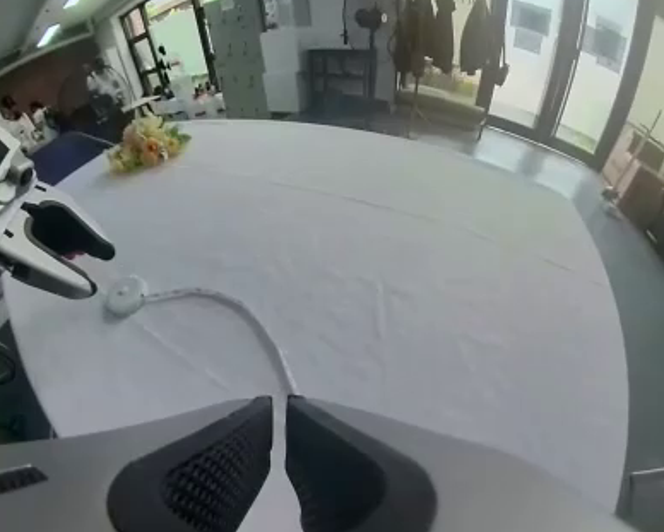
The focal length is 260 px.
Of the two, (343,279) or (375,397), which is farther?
(343,279)

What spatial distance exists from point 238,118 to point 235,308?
424.1cm

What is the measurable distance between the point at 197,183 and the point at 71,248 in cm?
25.1

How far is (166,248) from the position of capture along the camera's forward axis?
295 mm

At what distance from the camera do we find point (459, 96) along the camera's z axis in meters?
2.882

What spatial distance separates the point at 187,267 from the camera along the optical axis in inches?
10.84

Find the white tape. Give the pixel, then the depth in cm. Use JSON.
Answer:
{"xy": [127, 296], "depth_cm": 23.0}

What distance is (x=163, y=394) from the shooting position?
179 mm

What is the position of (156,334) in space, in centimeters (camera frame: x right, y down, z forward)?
(-17.4, 7.0, 21.5)

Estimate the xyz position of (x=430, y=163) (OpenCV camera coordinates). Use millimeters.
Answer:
(182, -184, 450)

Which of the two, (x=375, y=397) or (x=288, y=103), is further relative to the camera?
(x=288, y=103)

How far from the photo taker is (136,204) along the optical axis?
14.58 inches

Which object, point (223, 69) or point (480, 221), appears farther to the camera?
point (223, 69)

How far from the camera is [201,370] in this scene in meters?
0.198

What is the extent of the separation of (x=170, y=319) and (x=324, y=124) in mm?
3052

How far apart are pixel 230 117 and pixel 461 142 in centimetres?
330.4

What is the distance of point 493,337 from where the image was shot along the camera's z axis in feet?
0.768

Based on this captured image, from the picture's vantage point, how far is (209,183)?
0.401 metres
